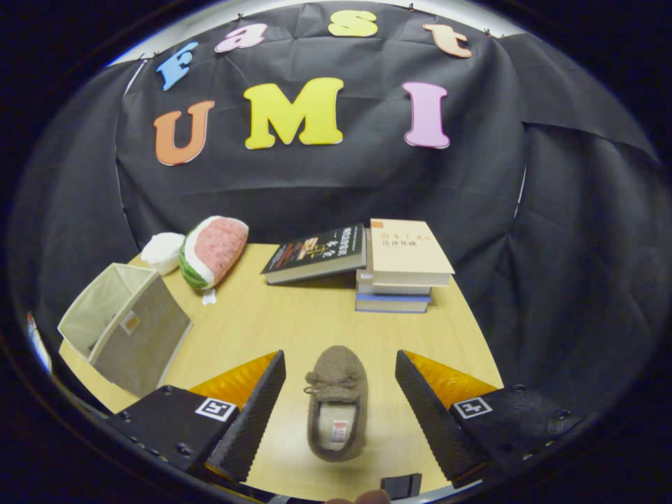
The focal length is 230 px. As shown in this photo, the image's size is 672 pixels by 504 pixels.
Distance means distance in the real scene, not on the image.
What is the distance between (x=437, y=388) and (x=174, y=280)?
73.7cm

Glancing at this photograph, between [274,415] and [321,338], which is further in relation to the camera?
[321,338]

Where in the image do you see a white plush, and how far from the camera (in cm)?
[163,251], 53.6 cm

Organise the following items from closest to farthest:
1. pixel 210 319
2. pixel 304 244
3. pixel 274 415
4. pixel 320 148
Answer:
pixel 274 415, pixel 210 319, pixel 304 244, pixel 320 148

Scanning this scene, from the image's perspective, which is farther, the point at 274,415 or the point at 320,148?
the point at 320,148

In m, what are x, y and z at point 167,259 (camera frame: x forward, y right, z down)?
(0.537, -0.509, 0.022)

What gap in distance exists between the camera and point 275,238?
846 millimetres

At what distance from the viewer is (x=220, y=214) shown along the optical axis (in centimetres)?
80.2

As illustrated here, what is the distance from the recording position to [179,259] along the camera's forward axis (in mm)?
476

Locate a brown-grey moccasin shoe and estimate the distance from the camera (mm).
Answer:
(337,402), 237 mm

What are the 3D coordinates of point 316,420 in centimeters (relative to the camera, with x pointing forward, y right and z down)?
(21.6, -3.0, 25.6)

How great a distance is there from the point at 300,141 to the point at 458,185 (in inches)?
23.27

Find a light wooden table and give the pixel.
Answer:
[285, 329]

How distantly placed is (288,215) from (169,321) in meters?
0.58

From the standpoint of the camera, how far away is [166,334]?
0.32 metres

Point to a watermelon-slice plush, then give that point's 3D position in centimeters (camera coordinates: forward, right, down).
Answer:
[213, 251], at (52.6, -31.8, -0.3)

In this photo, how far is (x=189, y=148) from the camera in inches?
26.16

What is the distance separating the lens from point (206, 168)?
0.71 m

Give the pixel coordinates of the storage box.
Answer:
(127, 325)

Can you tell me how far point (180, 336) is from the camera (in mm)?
365

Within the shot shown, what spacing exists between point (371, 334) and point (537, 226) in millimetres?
734

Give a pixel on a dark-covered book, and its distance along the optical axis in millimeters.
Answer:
(319, 253), 526 millimeters

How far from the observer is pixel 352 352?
1.097ft
